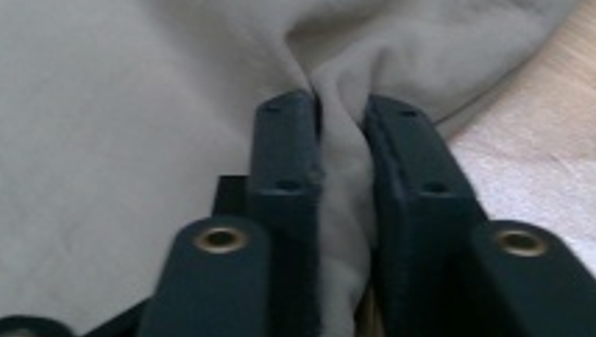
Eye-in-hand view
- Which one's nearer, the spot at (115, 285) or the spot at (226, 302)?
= spot at (226, 302)
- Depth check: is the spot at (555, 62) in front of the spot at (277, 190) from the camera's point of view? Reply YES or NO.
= NO
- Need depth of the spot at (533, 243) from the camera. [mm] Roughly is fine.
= 71
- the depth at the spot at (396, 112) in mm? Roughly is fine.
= 94
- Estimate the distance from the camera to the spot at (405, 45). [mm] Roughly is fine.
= 104
